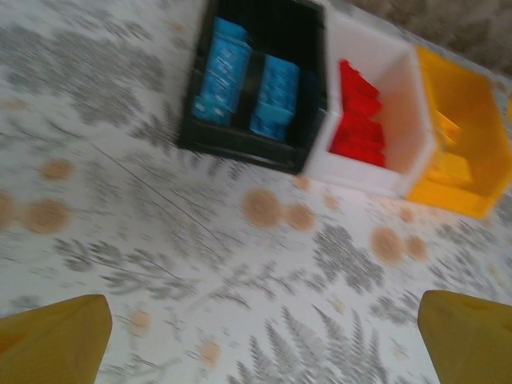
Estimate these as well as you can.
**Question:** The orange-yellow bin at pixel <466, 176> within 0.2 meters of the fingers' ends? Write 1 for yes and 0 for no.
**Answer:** 0

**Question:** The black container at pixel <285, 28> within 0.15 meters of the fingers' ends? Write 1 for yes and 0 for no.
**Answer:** 0

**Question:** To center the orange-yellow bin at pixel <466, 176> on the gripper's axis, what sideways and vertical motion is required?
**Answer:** right: 0.254 meters; down: 0.076 meters

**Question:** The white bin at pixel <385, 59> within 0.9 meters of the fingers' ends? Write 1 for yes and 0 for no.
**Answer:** 1

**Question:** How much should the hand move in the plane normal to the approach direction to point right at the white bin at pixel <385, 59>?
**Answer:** right: 0.150 meters; up: 0.053 meters

